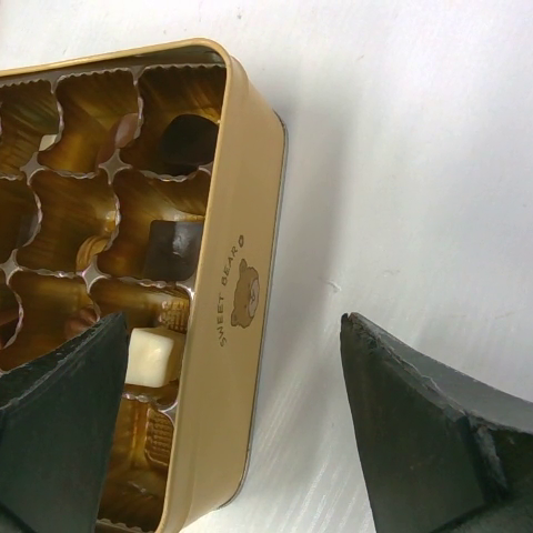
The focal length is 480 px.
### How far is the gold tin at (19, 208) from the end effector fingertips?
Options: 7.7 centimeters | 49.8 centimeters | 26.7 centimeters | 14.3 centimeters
14.3 centimeters

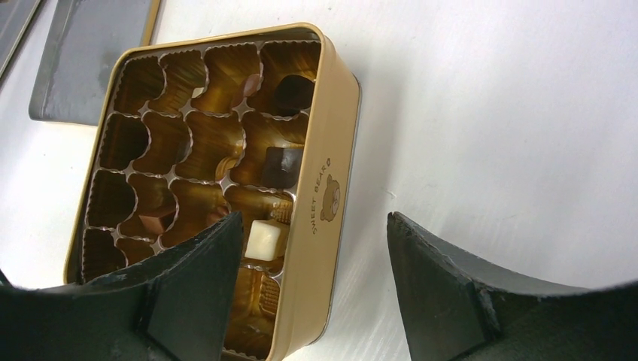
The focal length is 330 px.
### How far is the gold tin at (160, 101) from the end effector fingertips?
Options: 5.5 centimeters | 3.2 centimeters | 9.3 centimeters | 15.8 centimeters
15.8 centimeters

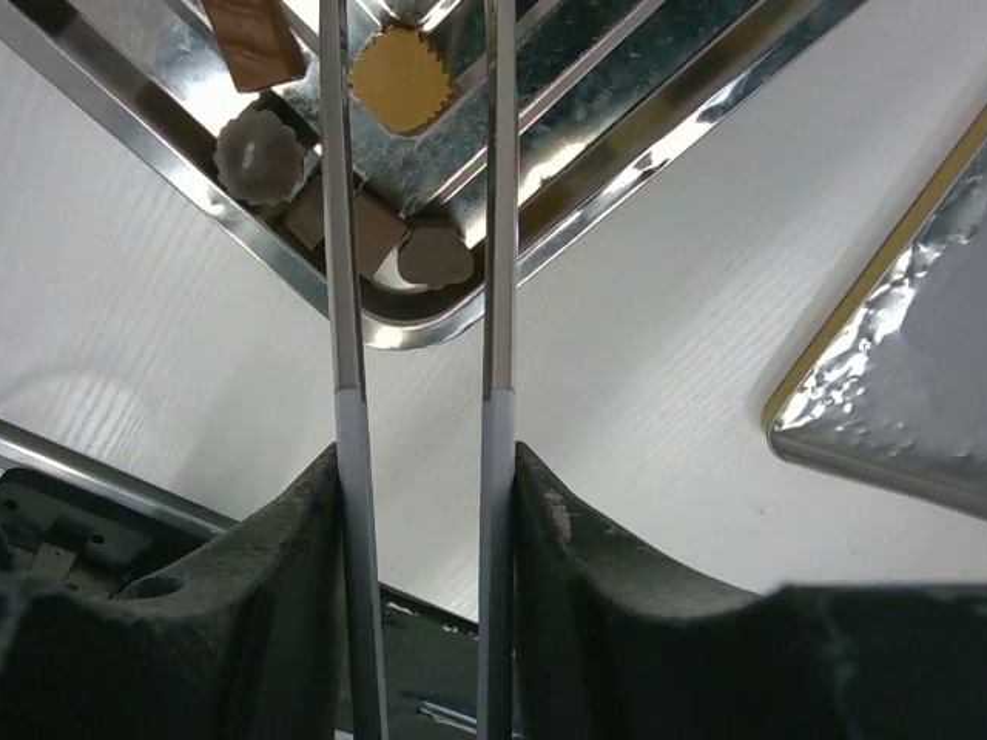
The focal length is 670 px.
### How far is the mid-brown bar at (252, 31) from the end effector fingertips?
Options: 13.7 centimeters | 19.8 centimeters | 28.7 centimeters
13.7 centimeters

